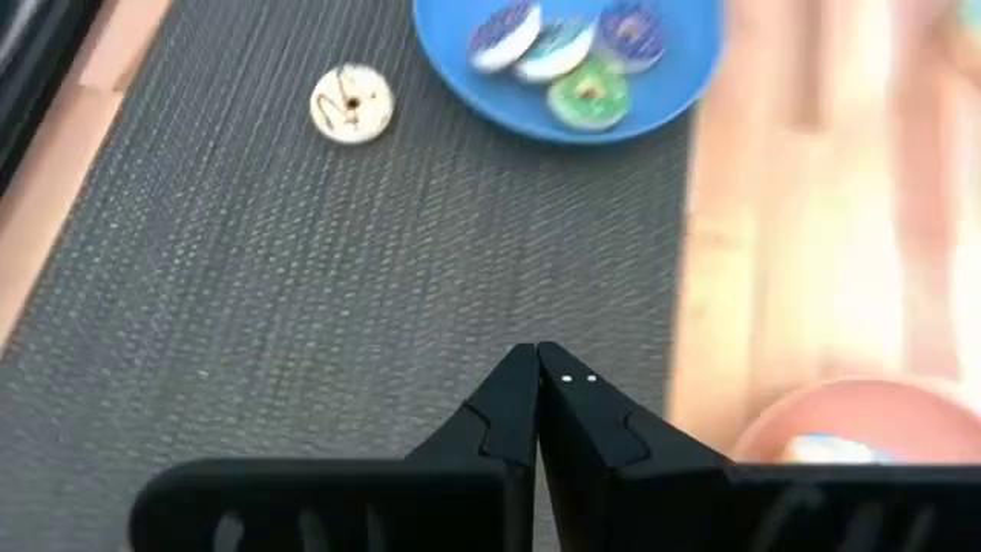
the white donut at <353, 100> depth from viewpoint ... 0.286 m
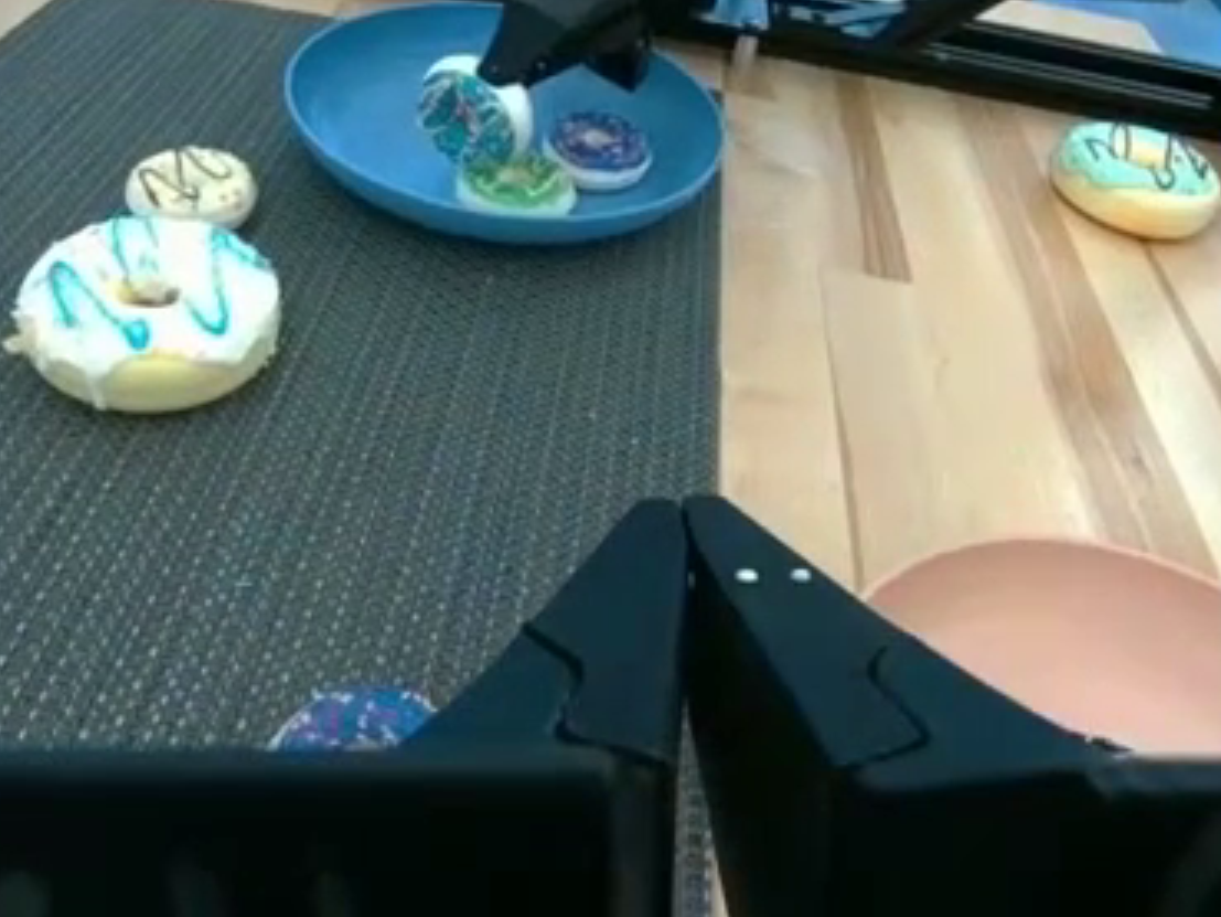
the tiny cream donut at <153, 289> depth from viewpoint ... 0.357 m
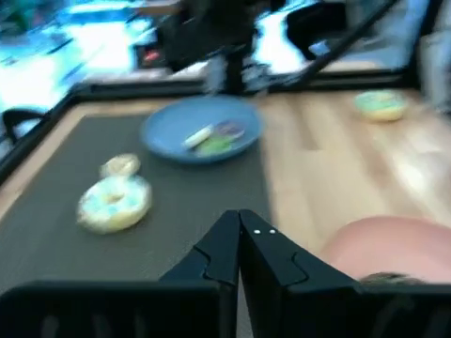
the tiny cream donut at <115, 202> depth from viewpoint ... 0.373 m
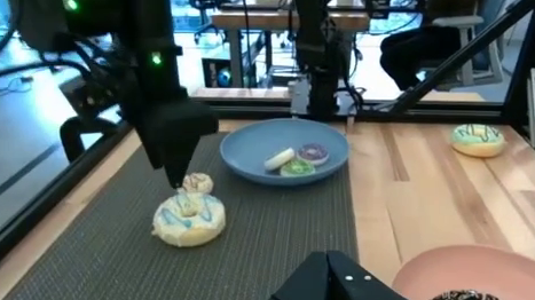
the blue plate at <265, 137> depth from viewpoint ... 0.648 m
